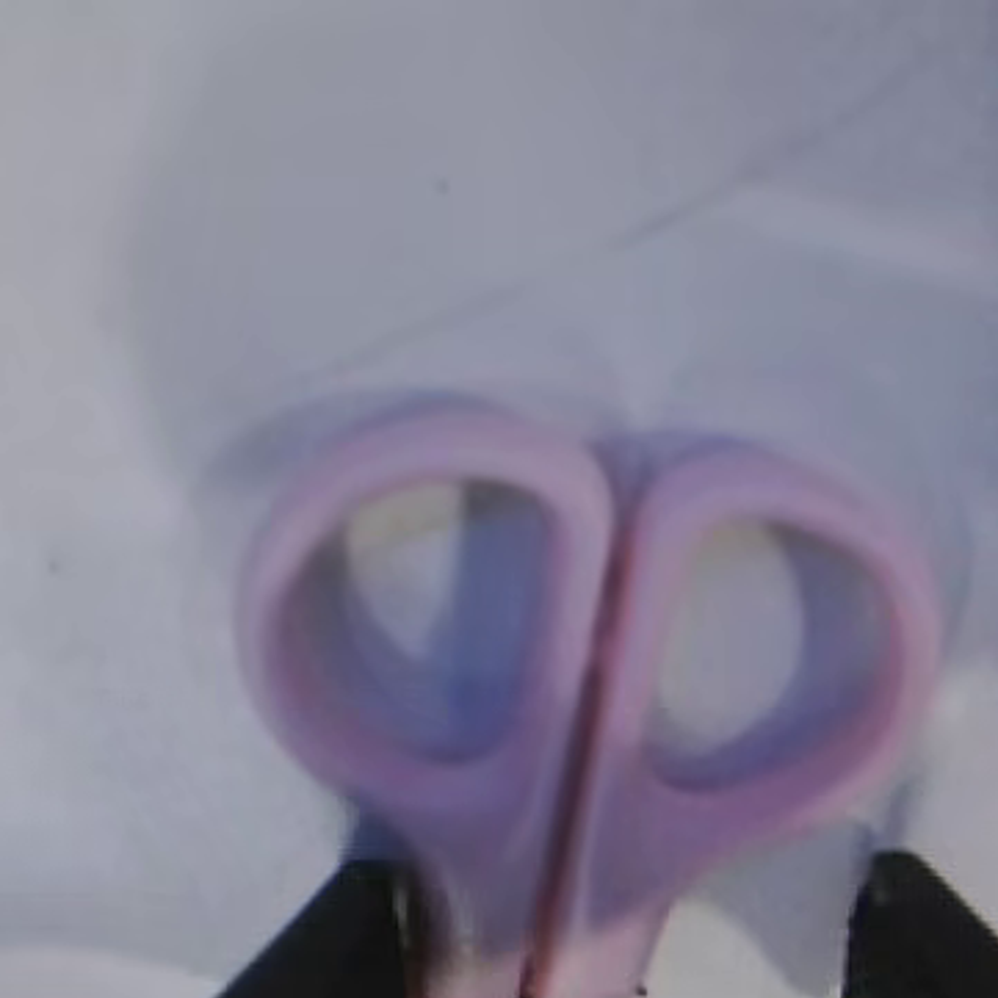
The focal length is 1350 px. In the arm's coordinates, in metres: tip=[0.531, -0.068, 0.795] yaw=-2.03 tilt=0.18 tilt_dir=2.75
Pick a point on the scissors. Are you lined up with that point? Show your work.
Scissors: at (584, 695)
Where the gripper would land: (617, 895)
Error right in the picture ≈ -0.002 m
Error up in the picture ≈ 0.025 m
Picture right, in the arm's axes = (cos(yaw), sin(yaw)) = (cos(-2.03), sin(-2.03)) = (-0.443, -0.896)
Picture up, in the arm's axes = (-sin(yaw), cos(yaw)) = (0.896, -0.443)
Move = error right × picture right + error up × picture up = -0.002 × (-0.443, -0.896) + 0.025 × (0.896, -0.443) = (0.023, -0.009) m
New position = tip + move = (0.531, -0.068) + (0.023, -0.009) = (0.554, -0.077) m
Distance to move = √(0.023² + (-0.009)²) = 0.025 m
Lined up (within 0.02 m)? 0.025 ≥ 0.02, so no
